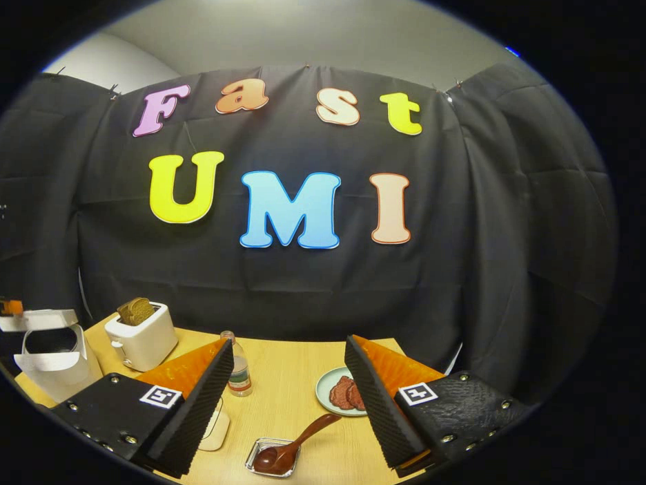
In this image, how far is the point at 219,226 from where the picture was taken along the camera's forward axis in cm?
73.5

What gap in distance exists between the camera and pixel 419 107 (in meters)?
0.894

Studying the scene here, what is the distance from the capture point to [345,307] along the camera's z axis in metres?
0.795

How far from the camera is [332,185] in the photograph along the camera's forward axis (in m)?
0.798

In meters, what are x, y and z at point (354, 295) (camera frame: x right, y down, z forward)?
(0.120, 0.219, 0.799)

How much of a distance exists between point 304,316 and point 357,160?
70.0 cm

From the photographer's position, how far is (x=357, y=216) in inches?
31.90

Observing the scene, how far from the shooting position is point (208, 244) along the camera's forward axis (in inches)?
28.67

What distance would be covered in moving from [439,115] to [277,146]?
35.69 inches

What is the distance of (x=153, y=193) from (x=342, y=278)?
0.822m

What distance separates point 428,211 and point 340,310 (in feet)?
1.879

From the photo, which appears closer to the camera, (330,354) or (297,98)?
(330,354)

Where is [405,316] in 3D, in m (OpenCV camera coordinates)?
(0.346, 0.331, 0.821)

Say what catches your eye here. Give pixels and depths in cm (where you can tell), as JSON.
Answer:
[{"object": "white rice cooker", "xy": [52, 360]}, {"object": "small clear tray", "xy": [257, 456]}, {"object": "small bottle", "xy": [239, 374], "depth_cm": 37.2}, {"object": "white toaster", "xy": [143, 336], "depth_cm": 37.8}, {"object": "wooden spoon", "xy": [293, 447]}, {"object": "light wooden table", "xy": [293, 402], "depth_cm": 39.3}]

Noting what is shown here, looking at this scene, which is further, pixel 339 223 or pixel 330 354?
pixel 339 223

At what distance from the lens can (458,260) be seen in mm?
855

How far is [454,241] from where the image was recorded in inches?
33.85
